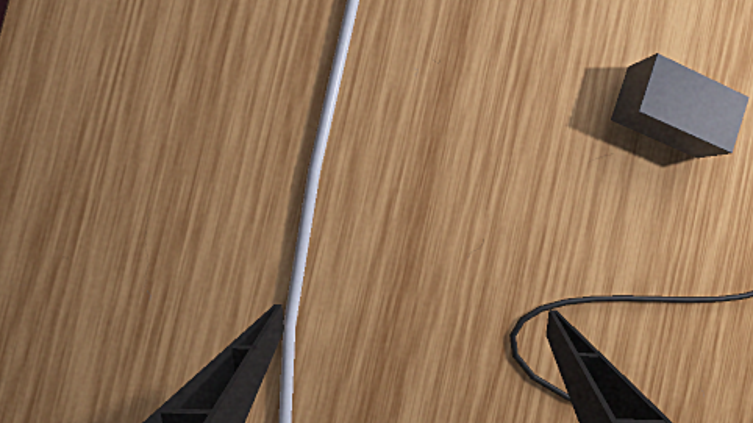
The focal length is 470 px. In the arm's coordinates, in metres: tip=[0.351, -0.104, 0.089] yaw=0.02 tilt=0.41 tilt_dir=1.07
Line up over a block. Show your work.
Block: pixel (680, 106)
Spot straight below the gripper: (383, 285)
Gap right in the picture ≈ 0.164 m
Gap up in the picture ≈ 0.105 m
Picture right, in the arm's axes = (cos(yaw), sin(yaw)) = (cos(0.02), sin(0.02)) = (1.000, 0.020)
Picture up, in the arm's axes = (-sin(yaw), cos(yaw)) = (-0.020, 1.000)
Move = gap right × picture right + gap up × picture up = 0.164 × (1.000, 0.020) + 0.105 × (-0.020, 1.000) = (0.162, 0.108) m
Goal = tip + move = (0.351, -0.104) + (0.162, 0.108) = (0.513, 0.004) m
Distance to move = √(0.162² + 0.108²) = 0.195 m
Lined up already (within 0.02 m)? 0.195 ≥ 0.02, so no
